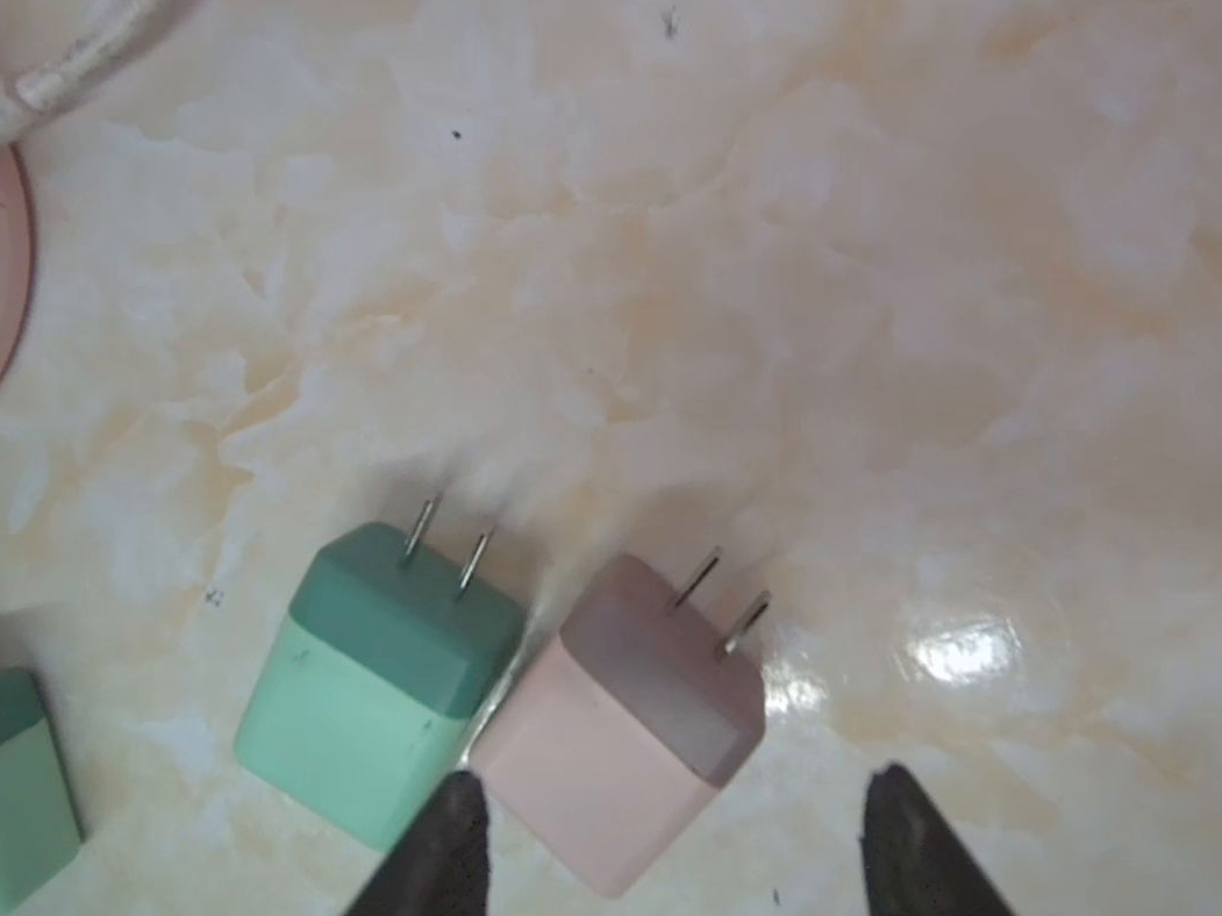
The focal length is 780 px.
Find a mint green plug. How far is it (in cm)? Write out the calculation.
Position in the image: (400, 636)
Edges: (287, 610), (475, 714)
Span in pixels = sqrt((475 - 287)^2 + (714 - 610)^2) = 215 px
True span: about 4.0 cm
Depth = focal length * true span / span in pixels = 780 * 4.0 / 215 = 14.5 cm
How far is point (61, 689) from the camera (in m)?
0.184
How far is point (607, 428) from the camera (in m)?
0.169
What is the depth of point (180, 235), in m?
0.175
